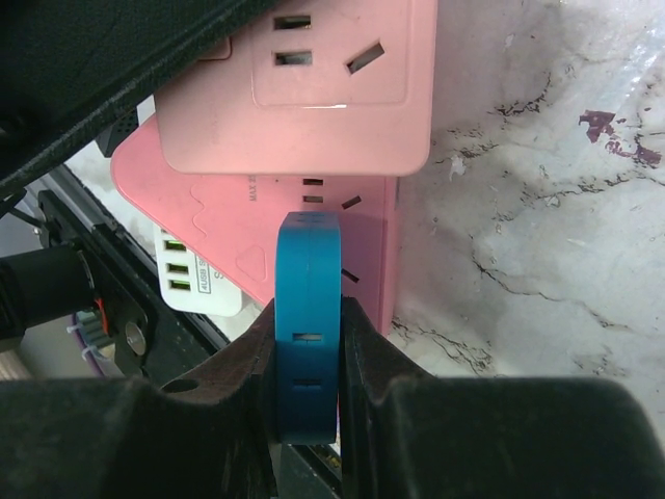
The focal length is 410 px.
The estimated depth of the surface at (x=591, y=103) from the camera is twelve centimetres.
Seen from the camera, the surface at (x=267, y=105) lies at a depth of eight centimetres.
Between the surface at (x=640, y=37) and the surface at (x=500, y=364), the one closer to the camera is the surface at (x=640, y=37).
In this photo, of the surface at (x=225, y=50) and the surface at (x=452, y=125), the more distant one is the surface at (x=452, y=125).
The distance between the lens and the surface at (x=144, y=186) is fifteen centimetres.
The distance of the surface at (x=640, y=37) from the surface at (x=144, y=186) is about seventeen centimetres.
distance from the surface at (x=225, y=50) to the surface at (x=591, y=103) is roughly eleven centimetres
